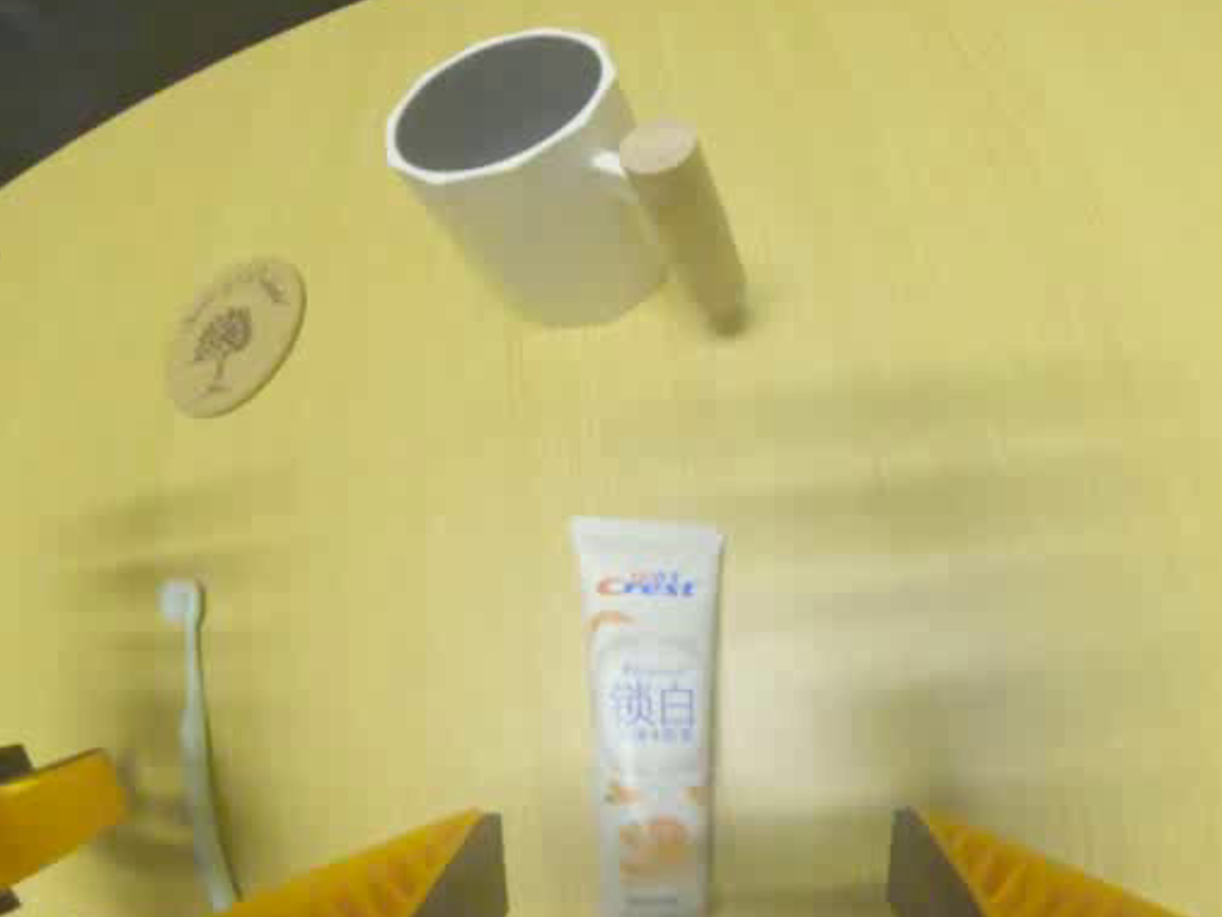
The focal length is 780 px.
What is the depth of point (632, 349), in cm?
28.7
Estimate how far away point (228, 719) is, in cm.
26.1
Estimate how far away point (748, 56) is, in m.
0.338
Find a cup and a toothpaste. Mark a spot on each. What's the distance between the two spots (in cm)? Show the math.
Cup: at (523, 175), depth ≈ 21.4 cm
Toothpaste: at (649, 734), depth ≈ 21.6 cm
Offset across the image ≈ 19.2 cm
Depth offset = 21.6 − 21.4 = 0.2 cm
Distance = √(offset across the image² + depth offset²) = √(19.2² + 0.2²) = 19.2 cm
